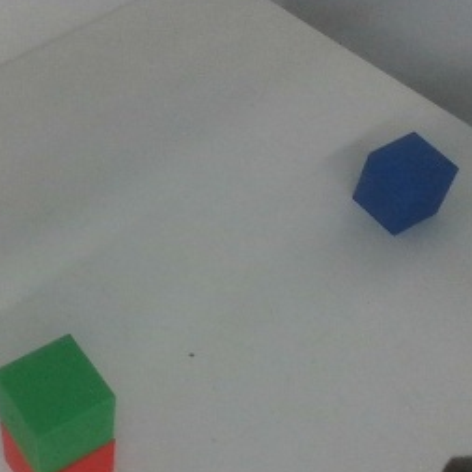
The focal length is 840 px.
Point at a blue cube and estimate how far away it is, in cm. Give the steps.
Position in the image: (407, 172)
Edge pixels: (374, 216), (434, 147)
Size in pixels = √((434 - 374)² + (216 - 147)²) = 91 px
Physical size ≈ 6.8 cm
Depth = focal length × physical size / size in pixels = 840 × 6.8 / 91 = 62.8 cm
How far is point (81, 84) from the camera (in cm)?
75.6
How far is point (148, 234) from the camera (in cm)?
65.6
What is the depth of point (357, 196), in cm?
68.4
